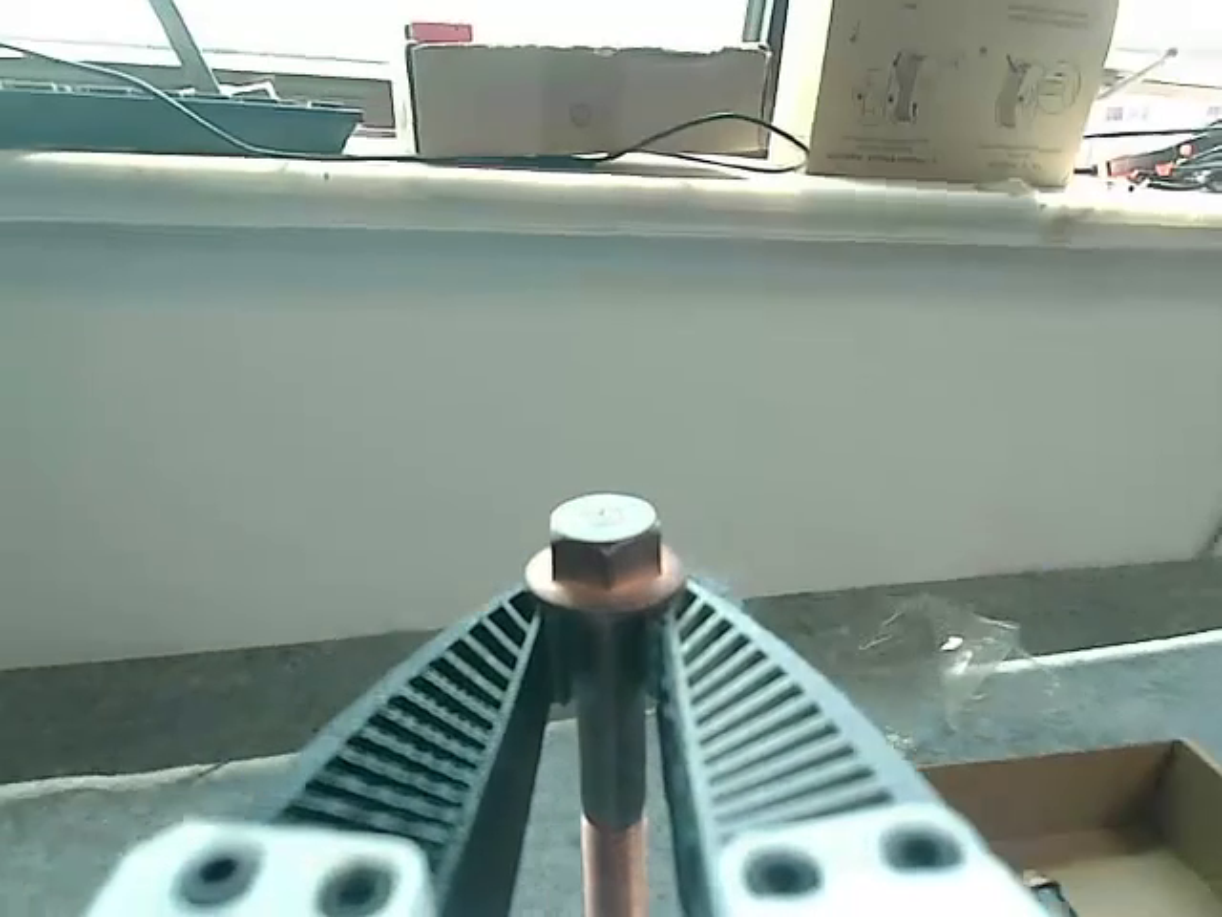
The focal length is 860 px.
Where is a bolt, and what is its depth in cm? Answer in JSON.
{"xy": [604, 554], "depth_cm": 10.8}
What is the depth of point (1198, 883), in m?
0.372
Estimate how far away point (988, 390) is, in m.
0.572
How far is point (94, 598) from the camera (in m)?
0.455
